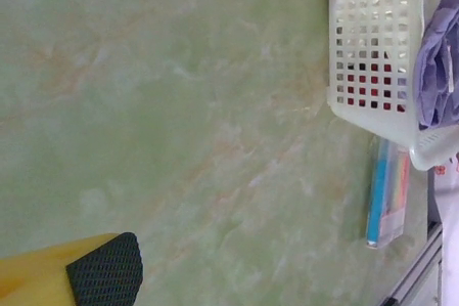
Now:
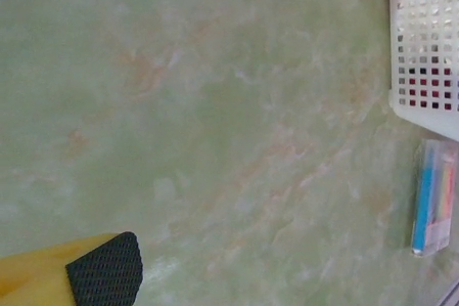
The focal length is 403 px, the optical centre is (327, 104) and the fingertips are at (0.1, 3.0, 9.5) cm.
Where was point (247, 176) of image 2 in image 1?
[191, 179]
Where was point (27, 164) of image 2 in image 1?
out of view
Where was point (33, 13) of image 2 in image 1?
out of view
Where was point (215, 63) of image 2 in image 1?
[150, 59]
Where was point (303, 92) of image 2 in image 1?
[250, 87]
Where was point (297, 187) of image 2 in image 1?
[246, 187]
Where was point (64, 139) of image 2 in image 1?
out of view
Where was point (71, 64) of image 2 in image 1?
out of view
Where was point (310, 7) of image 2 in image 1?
out of view
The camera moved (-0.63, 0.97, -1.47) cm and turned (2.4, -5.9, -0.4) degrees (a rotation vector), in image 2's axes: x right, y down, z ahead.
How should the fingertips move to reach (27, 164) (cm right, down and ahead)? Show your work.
Same point in image 1: out of view, so can't triangulate
Depth ~ 18.3 cm
Right of the camera ~ -13.8 cm
Down from the camera ~ 2.8 cm
From the fingertips = (right, down, depth) - fingertips = (-13.8, 2.8, 18.3) - (0.1, 3.0, 9.5) = (-13.9, -0.2, 8.8) cm
Between the fingers? no
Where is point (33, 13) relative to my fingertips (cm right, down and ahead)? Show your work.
Same point in image 1: out of view, so can't triangulate
Depth ~ 18.2 cm
Right of the camera ~ -13.5 cm
Down from the camera ~ -4.1 cm
From the fingertips = (right, down, depth) - fingertips = (-13.5, -4.1, 18.2) - (0.1, 3.0, 9.5) = (-13.6, -7.1, 8.7) cm
Between the fingers? no
